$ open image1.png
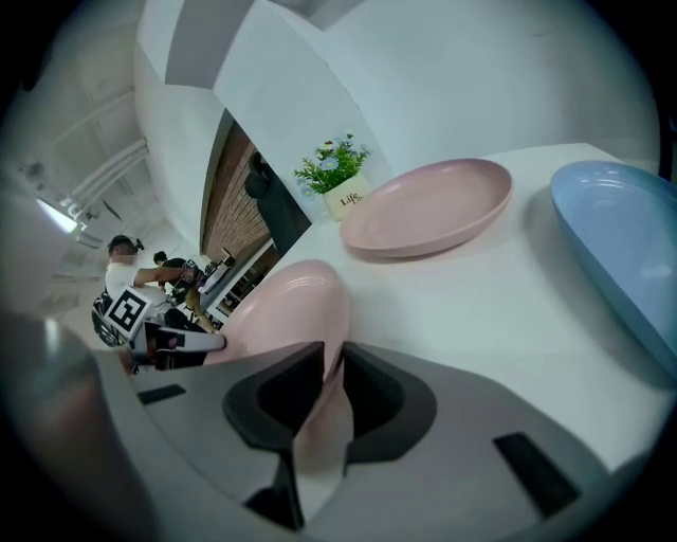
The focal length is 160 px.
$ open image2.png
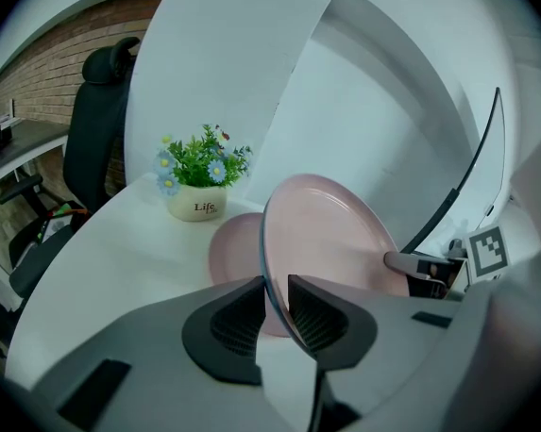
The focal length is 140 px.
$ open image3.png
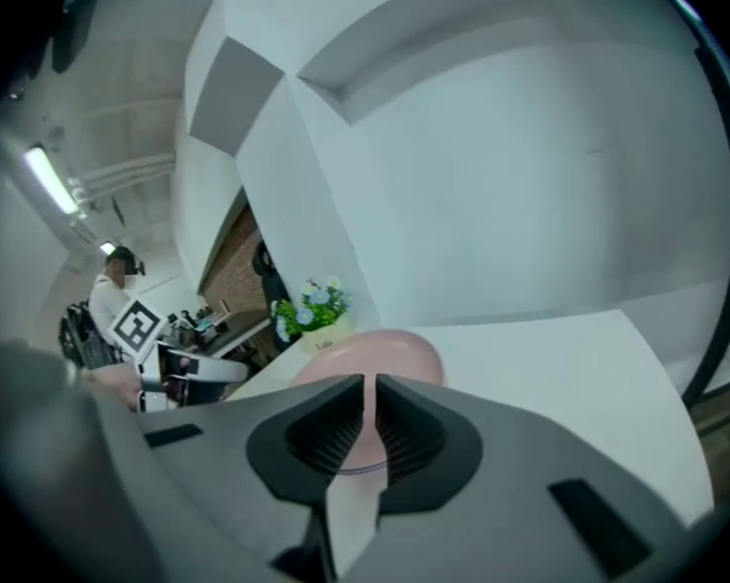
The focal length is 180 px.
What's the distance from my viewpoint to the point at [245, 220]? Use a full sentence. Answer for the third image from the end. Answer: Along the camera's viewing axis, the point at [245, 220] is 1.391 m out.
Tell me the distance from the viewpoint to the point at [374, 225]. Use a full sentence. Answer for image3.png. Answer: From where the picture was taken, the point at [374, 225] is about 0.475 m away.
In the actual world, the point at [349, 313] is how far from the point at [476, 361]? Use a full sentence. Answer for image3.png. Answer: The distance from the point at [349, 313] to the point at [476, 361] is 0.338 m.
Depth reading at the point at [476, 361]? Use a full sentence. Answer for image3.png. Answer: The distance between the lens and the point at [476, 361] is 0.260 m.
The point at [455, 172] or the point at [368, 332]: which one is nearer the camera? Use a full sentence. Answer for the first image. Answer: Of the point at [455, 172] and the point at [368, 332], the camera is closer to the point at [368, 332].
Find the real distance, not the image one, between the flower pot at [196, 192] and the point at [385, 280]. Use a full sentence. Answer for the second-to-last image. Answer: The estimated distance from the point at [385, 280] to the flower pot at [196, 192] is 0.346 m.
